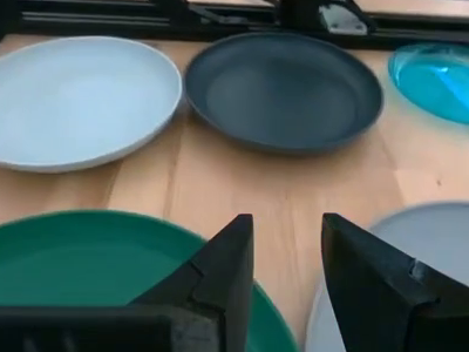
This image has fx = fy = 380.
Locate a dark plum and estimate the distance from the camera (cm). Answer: I don't see the dark plum anywhere in the frame.
Along the approach vector, what's the offset from the TCP to the black plate at column 283, row 88? Roughly is fine. Tell me briefly. Answer: 30 cm along the approach axis.
Where in the image can you see a pale blue plate? Answer: column 66, row 99
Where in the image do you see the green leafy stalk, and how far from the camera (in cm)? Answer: The camera can't see the green leafy stalk from here.
